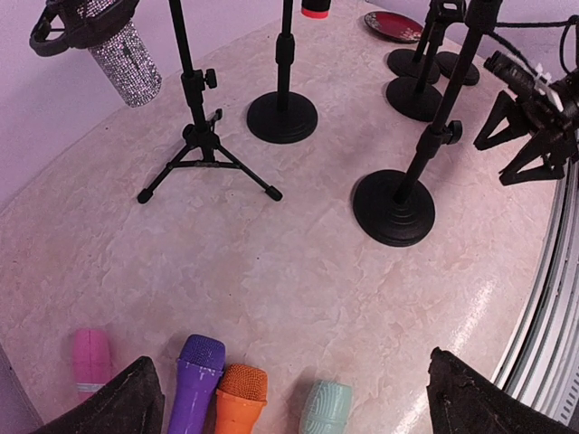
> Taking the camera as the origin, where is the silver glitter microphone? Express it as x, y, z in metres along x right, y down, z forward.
(-0.113, -0.114, 0.143)
